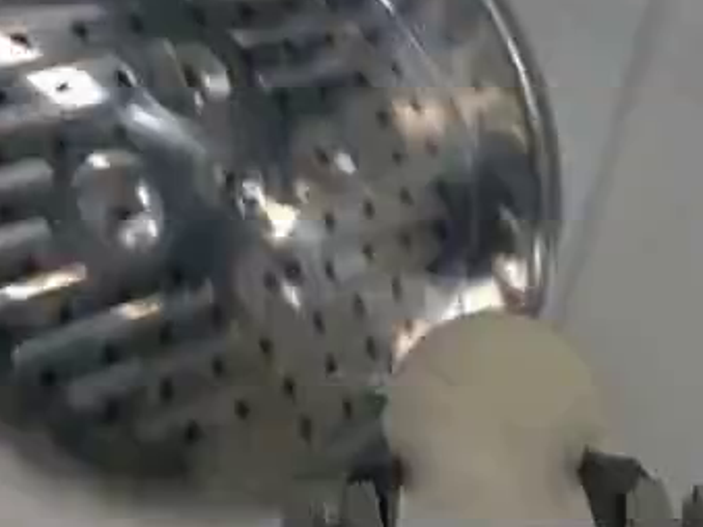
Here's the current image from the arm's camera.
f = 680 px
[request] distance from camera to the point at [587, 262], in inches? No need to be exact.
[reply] 24 inches
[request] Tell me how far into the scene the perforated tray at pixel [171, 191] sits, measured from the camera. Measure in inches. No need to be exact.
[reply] 13 inches
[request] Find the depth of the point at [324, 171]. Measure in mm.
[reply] 365 millimeters
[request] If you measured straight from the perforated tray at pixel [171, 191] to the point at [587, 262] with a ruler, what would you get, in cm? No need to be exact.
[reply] 41 centimeters
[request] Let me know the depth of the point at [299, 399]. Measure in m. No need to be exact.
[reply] 0.34 meters
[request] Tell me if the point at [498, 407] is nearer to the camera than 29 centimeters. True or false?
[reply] true
